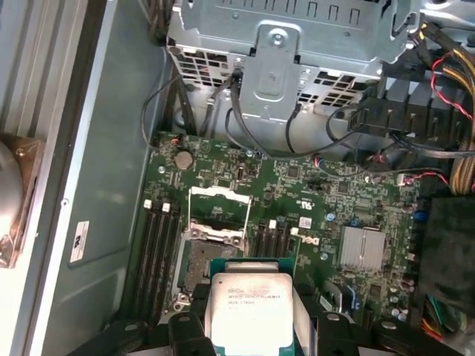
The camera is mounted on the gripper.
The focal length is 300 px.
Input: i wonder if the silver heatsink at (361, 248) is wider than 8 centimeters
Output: no
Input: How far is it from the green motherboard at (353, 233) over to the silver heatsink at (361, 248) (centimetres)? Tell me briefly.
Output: Approximately 1.7 centimeters.
